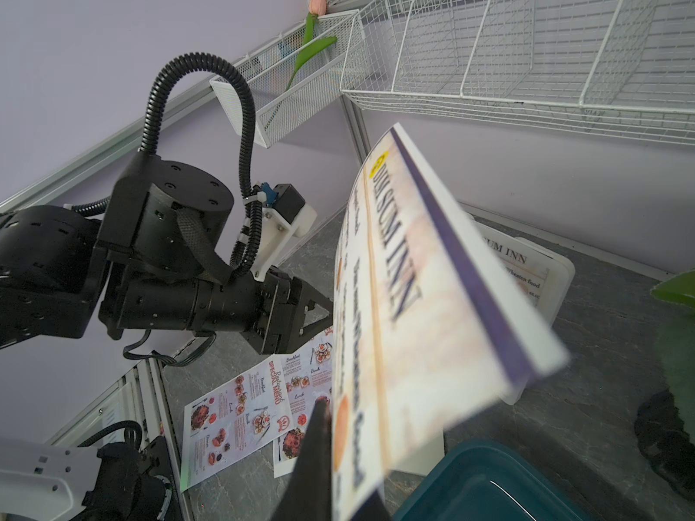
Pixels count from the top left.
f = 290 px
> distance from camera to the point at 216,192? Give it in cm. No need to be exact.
Approximately 20 centimetres.
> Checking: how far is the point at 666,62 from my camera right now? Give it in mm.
Close to 331 millimetres.
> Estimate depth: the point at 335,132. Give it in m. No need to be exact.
I'd say 0.74 metres.
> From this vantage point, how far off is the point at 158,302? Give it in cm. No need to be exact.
Maybe 19 centimetres.
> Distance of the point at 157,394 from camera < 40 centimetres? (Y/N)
N
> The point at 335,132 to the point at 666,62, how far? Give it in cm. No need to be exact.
57 centimetres or so.
